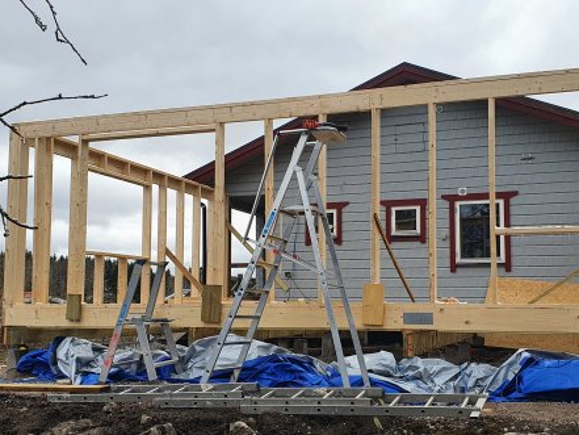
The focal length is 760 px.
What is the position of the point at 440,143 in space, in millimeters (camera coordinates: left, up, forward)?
(-2549, 1241, 12679)

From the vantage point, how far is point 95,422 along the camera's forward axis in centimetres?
644

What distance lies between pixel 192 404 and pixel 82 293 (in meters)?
3.19

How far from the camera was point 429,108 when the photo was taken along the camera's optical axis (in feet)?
25.8

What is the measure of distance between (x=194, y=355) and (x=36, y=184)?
9.44ft

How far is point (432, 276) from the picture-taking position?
770 centimetres

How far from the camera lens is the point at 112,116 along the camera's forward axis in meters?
9.14

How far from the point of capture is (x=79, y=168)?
920 cm

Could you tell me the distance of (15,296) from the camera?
30.9 ft

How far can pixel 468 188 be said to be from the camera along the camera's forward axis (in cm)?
1240

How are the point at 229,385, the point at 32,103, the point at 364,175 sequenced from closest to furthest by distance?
the point at 32,103, the point at 229,385, the point at 364,175

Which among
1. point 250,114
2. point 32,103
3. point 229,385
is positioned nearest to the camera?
point 32,103

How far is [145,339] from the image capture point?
7.31 meters

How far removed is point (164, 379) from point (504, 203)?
6.48 metres

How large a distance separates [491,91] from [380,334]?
4350 millimetres

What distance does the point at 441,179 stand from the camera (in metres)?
12.7

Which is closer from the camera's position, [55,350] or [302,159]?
[55,350]

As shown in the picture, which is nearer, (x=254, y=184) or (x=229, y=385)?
(x=229, y=385)

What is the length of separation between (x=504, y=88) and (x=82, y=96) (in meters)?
6.10

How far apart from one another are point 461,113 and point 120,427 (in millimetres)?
8434

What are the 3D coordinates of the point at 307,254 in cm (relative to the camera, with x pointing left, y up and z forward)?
(-33, -65, 1330)

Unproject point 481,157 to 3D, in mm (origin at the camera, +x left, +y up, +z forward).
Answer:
(-3167, 998, 12382)
